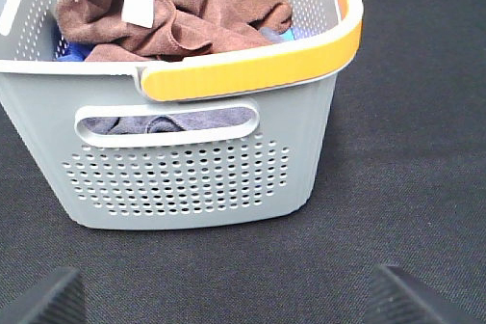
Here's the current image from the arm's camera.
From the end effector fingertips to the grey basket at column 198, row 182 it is 9.8 inches.
